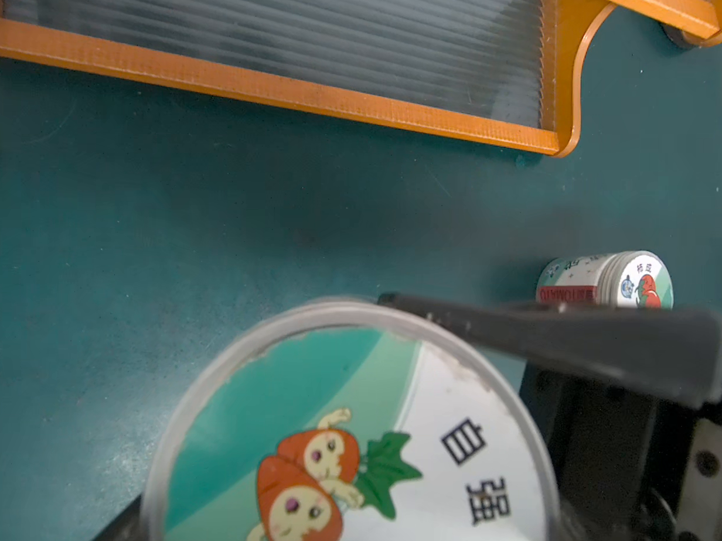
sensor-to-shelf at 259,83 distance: 31 centimetres.
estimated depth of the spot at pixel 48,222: 26 centimetres.
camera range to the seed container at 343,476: 6 centimetres.
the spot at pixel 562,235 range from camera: 44 centimetres.
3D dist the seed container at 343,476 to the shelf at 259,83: 30 centimetres.
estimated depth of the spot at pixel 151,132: 29 centimetres.
